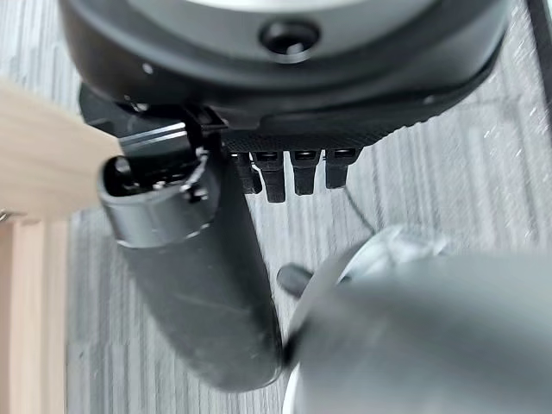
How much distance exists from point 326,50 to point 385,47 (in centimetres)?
1.0

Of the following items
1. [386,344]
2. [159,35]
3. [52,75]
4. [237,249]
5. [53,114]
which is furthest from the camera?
[52,75]

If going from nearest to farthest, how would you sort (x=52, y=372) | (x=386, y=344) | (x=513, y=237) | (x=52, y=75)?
(x=386, y=344), (x=513, y=237), (x=52, y=372), (x=52, y=75)

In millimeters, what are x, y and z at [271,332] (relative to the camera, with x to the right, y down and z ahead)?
(-1, 38, 86)

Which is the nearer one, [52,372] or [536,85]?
[536,85]

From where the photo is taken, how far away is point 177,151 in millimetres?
59

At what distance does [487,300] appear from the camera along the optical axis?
9.5 centimetres

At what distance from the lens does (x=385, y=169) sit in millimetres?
555

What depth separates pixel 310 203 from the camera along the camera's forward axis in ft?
1.944

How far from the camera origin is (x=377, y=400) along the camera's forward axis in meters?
0.075

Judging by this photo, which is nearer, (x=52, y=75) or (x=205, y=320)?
(x=205, y=320)

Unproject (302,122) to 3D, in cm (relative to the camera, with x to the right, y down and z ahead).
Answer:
(0.6, -2.2, 6.2)

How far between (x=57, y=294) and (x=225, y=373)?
32.28 inches

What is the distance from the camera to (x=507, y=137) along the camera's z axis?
0.503 m

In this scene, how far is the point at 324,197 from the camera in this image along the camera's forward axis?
0.585 meters

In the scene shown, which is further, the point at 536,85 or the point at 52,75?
the point at 52,75

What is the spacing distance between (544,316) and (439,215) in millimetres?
505

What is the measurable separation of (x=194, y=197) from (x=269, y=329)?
5.3 centimetres

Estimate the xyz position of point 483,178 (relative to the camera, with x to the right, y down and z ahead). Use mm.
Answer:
(406, -73, 508)

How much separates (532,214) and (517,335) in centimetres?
57.4

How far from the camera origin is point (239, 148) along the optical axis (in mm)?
78

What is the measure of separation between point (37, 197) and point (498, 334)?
74.7cm

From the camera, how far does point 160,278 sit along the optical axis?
0.062 metres
